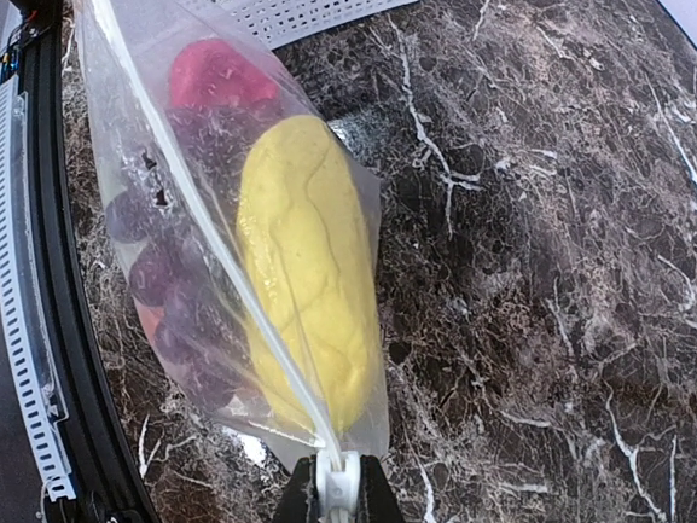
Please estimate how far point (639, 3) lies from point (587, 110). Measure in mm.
It comes to 210 millimeters.
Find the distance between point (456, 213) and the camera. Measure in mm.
Its depth is about 307 millimeters.
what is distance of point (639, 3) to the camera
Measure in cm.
I'd say 33.6 centimeters.
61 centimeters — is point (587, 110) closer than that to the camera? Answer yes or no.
Yes.
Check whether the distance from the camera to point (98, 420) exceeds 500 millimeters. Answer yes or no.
No.
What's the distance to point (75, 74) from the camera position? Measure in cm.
Roughly 38.2 centimeters.
